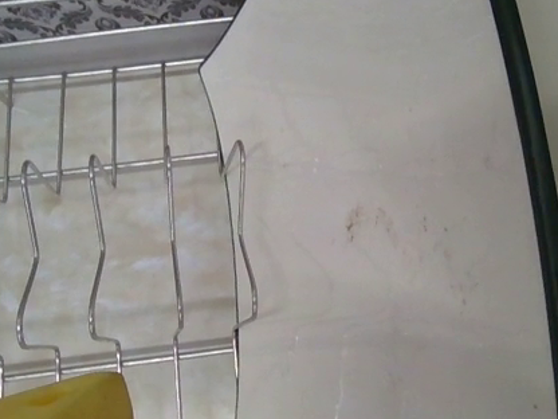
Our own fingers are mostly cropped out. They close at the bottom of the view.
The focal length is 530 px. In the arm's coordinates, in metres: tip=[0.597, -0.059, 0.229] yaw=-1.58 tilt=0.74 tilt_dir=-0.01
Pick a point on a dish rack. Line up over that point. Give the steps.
Dish rack: at (90, 249)
Spot straight below the gripper: (360, 368)
Offset right in the picture ≈ -0.161 m
Offset up in the picture ≈ 0.069 m
Picture right, in the arm's axes = (cos(yaw), sin(yaw)) = (cos(-1.58), sin(-1.58)) = (-0.009, -1.000)
Picture up, in the arm's axes = (-sin(yaw), cos(yaw)) = (1.000, -0.009)
Move = offset right * picture right + offset up * picture up = -0.161 * (-0.009, -1.000) + 0.069 * (1.000, -0.009) = (0.070, 0.160) m
New position = tip + move = (0.597, -0.059) + (0.070, 0.160) = (0.667, 0.101) m
Length of the move = sqrt(0.070^2 + 0.160^2) = 0.175 m
Already lined up (within 0.02 m)? 0.175 >= 0.02, so no
